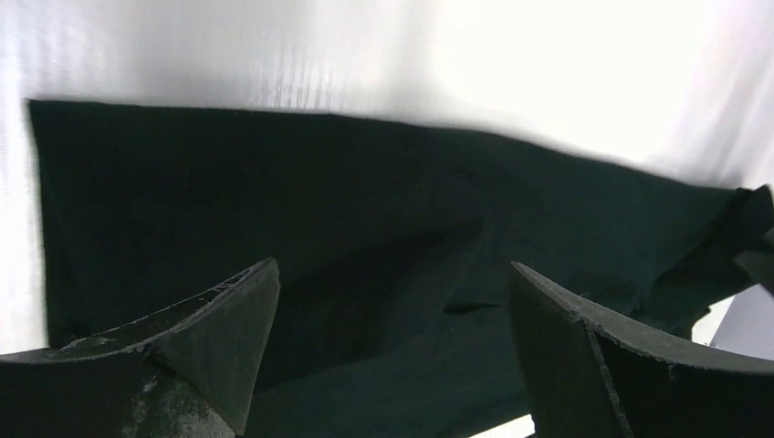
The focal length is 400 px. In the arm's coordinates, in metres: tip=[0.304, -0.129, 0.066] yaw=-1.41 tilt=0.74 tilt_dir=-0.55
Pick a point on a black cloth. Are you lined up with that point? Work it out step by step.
Black cloth: at (393, 210)
Spot straight below the gripper: (334, 225)
Gap right in the image ≈ 0.034 m
Gap up in the image ≈ 0.003 m
Image right, in the arm's axes = (cos(yaw), sin(yaw)) = (cos(-1.41), sin(-1.41)) = (0.160, -0.987)
Image up, in the arm's axes = (-sin(yaw), cos(yaw)) = (0.987, 0.160)
Move = gap right · image right + gap up · image up = 0.034 · (0.160, -0.987) + 0.003 · (0.987, 0.160) = (0.008, -0.033) m
Goal = tip + move = (0.304, -0.129) + (0.008, -0.033) = (0.312, -0.162) m
Length of the move = √(0.008² + (-0.033)²) = 0.034 m
Lined up (within 0.02 m)? 0.034 ≥ 0.02, so no
